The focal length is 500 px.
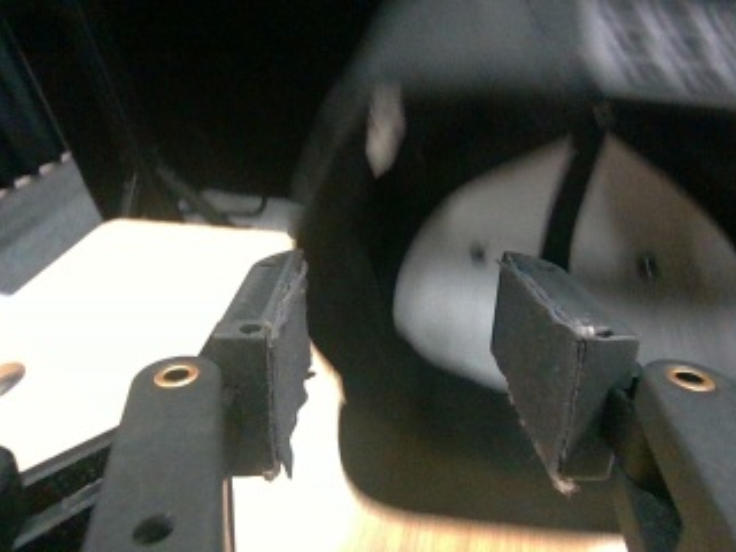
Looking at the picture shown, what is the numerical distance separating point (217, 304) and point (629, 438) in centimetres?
43.2

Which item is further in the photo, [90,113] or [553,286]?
[90,113]

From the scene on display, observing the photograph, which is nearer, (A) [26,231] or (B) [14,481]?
(B) [14,481]

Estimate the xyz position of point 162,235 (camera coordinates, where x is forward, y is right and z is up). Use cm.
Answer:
(57.7, -24.0, 4.7)

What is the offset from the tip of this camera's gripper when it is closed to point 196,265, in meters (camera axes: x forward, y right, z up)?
(0.408, -0.187, 0.018)

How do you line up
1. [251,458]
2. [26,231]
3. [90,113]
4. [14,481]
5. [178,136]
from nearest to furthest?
[14,481]
[251,458]
[90,113]
[178,136]
[26,231]

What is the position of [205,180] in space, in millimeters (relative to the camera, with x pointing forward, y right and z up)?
(1572, -514, 303)

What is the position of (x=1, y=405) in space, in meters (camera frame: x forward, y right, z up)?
(0.390, -0.294, -0.104)

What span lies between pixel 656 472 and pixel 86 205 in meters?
2.296

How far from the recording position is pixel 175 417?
2.42 inches

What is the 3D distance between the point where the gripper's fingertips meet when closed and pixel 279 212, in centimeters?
174.5

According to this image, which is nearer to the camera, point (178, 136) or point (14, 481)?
point (14, 481)

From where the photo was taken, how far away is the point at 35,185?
221.7cm

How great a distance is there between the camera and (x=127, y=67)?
4.354ft

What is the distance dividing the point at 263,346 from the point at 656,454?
0.054 meters

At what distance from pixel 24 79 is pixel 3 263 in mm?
890

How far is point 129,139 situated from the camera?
1.327m

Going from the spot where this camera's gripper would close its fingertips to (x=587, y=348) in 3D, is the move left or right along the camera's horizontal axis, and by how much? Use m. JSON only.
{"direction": "right", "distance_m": 0.025}

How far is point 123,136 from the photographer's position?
1.326 m

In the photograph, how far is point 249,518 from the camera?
0.987 feet

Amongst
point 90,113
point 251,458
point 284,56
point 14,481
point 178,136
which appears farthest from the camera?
point 178,136

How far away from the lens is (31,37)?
1169 mm

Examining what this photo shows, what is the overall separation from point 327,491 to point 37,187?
8.029ft

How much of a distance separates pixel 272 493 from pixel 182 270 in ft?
0.927

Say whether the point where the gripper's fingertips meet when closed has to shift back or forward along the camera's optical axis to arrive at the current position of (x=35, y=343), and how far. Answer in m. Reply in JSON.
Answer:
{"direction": "forward", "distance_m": 0.333}

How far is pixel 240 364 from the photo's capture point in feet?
0.240

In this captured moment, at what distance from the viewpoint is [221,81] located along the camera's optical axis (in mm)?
1303
